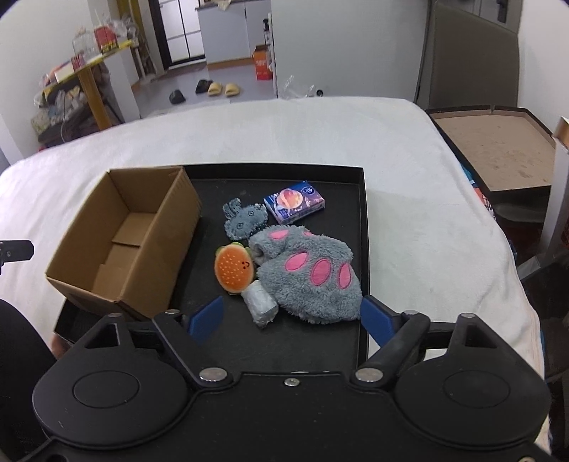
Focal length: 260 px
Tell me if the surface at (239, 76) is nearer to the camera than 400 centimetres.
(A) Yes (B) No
A
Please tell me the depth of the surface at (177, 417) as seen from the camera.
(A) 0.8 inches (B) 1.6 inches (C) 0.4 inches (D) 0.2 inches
B
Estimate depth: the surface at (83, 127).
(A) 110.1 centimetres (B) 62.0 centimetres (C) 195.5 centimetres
A
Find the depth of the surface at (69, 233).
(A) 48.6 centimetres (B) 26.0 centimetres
B
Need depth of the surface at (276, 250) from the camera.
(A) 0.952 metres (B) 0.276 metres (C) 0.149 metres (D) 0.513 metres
B
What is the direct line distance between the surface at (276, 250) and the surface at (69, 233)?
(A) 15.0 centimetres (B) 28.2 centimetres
B
